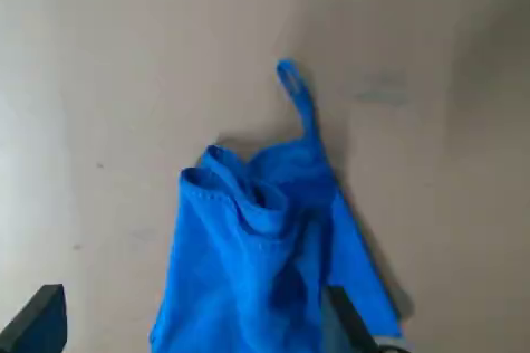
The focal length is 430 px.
(1) How far in front of the end effector tip, along its axis, is the dishcloth seen at (270, 270) (cm)? Leave out the unit.
Solution: 9.3
(2) Which way should I jog the tool to line it up with the dishcloth seen at (270, 270), left or right?
Solution: right
